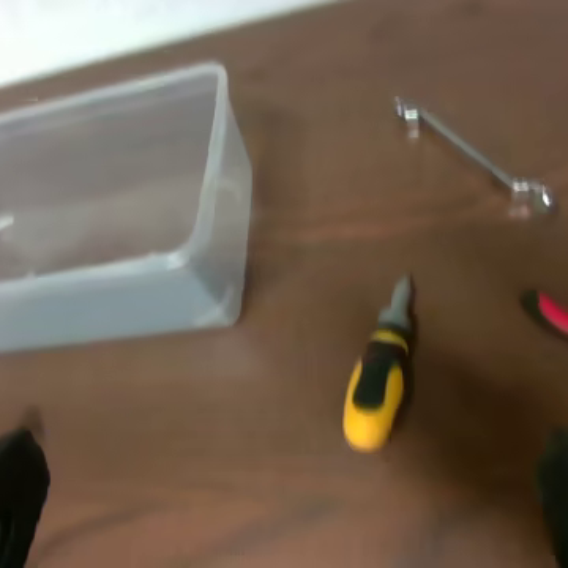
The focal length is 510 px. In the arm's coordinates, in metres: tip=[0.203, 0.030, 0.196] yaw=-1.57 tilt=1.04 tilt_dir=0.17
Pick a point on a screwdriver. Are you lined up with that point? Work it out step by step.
Screwdriver: pixel (379, 377)
Where the gripper would land if lowered vertically: (398, 564)
Error right in the picture ≈ 0.003 m
Error up in the picture ≈ 0.090 m
Picture right, in the arm's axes = (cos(yaw), sin(yaw)) = (cos(-1.57), sin(-1.57)) = (0.001, -1.000)
Picture up, in the arm's axes = (-sin(yaw), cos(yaw)) = (1.000, 0.001)
Move = error right · picture right + error up · picture up = 0.003 · (0.001, -1.000) + 0.090 · (1.000, 0.001) = (0.090, -0.003) m
Goal = tip + move = (0.203, 0.030) + (0.090, -0.003) = (0.293, 0.027) m
Length of the move = √(0.090² + (-0.003)²) = 0.090 m
Lined up (within 0.02 m)? 0.090 ≥ 0.02, so no
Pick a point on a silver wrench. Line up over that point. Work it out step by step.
Silver wrench: pixel (534, 204)
Where the gripper would land if lowered vertically: (398, 564)
Error right in the picture ≈ 0.119 m
Error up in the picture ≈ 0.219 m
Picture right, in the arm's axes = (cos(yaw), sin(yaw)) = (cos(-1.57), sin(-1.57)) = (0.001, -1.000)
Picture up, in the arm's axes = (-sin(yaw), cos(yaw)) = (1.000, 0.001)
Move = error right · picture right + error up · picture up = 0.119 · (0.001, -1.000) + 0.219 · (1.000, 0.001) = (0.219, -0.119) m
Goal = tip + move = (0.203, 0.030) + (0.219, -0.119) = (0.422, -0.089) m
Length of the move = √(0.219² + (-0.119)²) = 0.249 m
Lined up already (within 0.02 m)? 0.249 ≥ 0.02, so no
